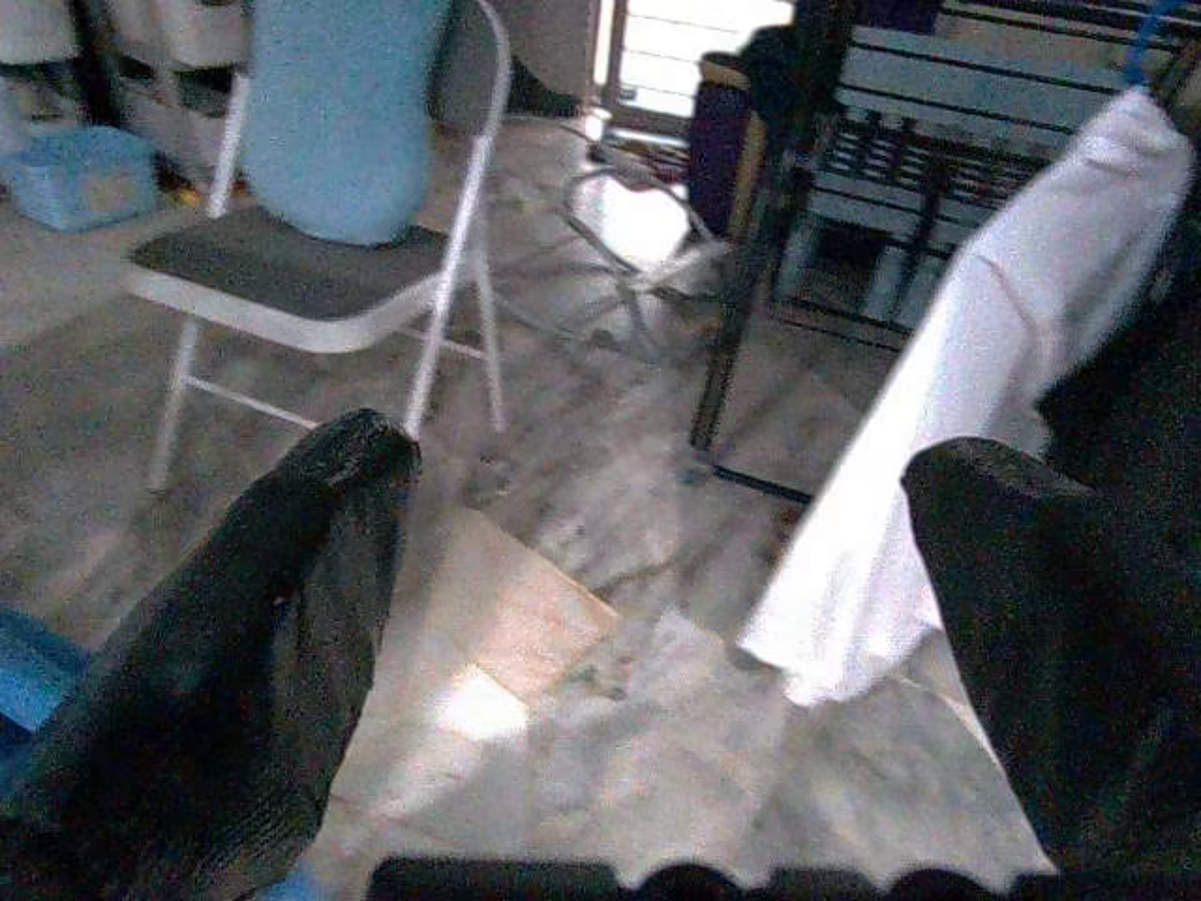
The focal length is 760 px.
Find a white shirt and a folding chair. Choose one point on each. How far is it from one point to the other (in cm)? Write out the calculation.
White shirt: pixel (978, 393), depth: about 69.7 cm
Folding chair: pixel (282, 274), depth: about 93.5 cm
Gap in the image plane: about 75.7 cm
Depth gap = 93.5 - 69.7 = 23.8 cm
Straight-line distance = sqrt(gap in the image plane^2 + depth gap^2) = sqrt(75.7^2 + 23.8^2) = 79.4 cm
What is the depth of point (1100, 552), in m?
0.070
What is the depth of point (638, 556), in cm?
116.9
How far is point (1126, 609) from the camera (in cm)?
6.6
